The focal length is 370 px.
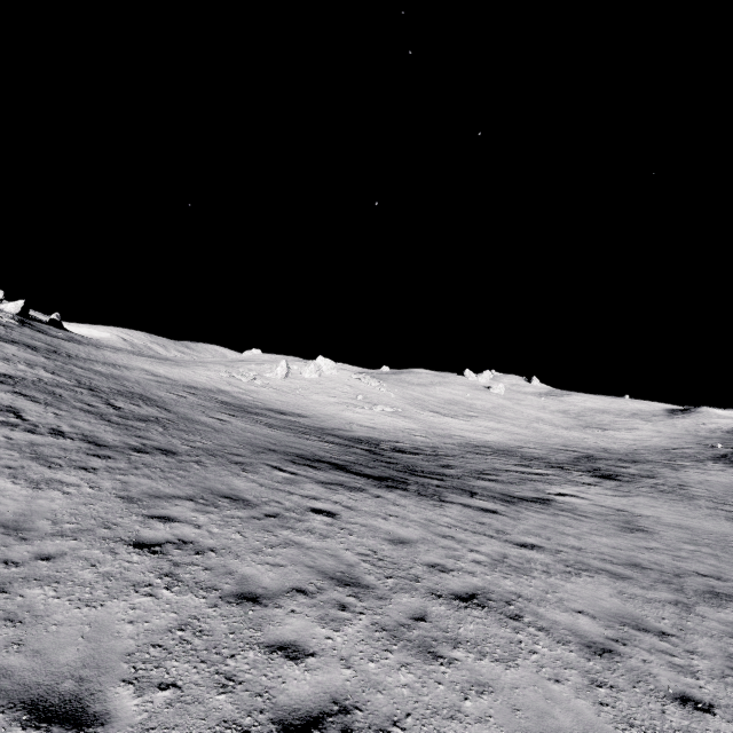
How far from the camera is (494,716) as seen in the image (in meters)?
4.38

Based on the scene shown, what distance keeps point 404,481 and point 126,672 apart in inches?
464

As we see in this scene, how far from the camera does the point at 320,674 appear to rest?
4496mm

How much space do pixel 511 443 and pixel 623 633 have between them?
3200 cm

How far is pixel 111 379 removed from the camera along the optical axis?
79.3ft

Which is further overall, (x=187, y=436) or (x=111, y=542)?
(x=187, y=436)

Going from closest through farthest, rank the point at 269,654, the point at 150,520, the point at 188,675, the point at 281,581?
the point at 188,675
the point at 269,654
the point at 281,581
the point at 150,520

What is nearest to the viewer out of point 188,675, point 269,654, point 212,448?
point 188,675

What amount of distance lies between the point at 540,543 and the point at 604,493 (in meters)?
12.4

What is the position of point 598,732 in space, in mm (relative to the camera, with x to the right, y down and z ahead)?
(2818, 4446, 4453)

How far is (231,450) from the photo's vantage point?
13633 mm

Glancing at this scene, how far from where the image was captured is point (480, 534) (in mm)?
10469

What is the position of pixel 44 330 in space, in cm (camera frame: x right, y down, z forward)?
(-3593, -402, 4084)

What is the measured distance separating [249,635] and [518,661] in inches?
155

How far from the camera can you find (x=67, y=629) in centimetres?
434

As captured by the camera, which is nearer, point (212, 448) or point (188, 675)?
point (188, 675)

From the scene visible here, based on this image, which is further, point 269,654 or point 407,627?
point 407,627

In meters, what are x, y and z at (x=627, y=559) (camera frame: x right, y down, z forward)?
(7.60, 5.63, 10.70)

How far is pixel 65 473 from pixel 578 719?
10574 millimetres

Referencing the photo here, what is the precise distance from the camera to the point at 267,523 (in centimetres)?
820

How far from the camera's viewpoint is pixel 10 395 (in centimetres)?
1362

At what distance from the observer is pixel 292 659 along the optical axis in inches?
183

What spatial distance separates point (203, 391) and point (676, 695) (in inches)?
1270
